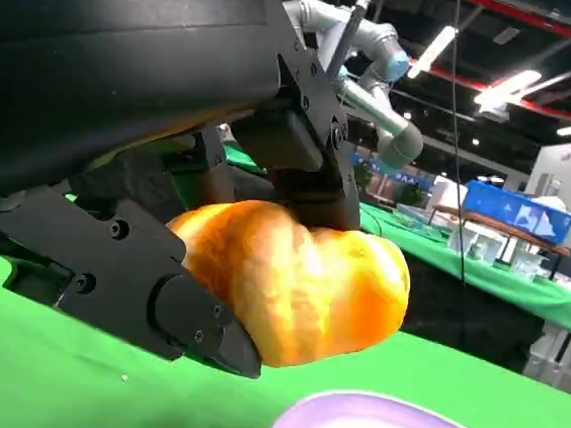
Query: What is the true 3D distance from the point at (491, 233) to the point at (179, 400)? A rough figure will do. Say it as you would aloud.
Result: eighty-six centimetres
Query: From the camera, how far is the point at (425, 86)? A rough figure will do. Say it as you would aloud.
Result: five hundred sixty-seven centimetres
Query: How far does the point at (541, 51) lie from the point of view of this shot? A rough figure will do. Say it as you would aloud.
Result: four hundred seventy-three centimetres
